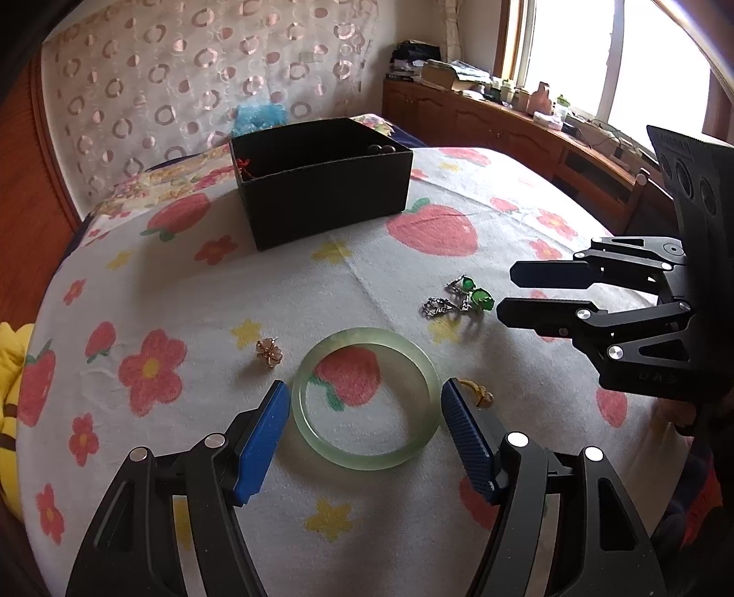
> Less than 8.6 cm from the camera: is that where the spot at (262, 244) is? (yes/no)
No
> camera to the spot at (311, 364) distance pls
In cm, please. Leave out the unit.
13.9
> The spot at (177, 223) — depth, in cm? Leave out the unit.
21.8
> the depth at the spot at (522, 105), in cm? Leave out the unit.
113.2
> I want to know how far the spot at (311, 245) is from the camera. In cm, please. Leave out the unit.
19.8
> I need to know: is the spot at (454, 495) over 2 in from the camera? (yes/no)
Yes
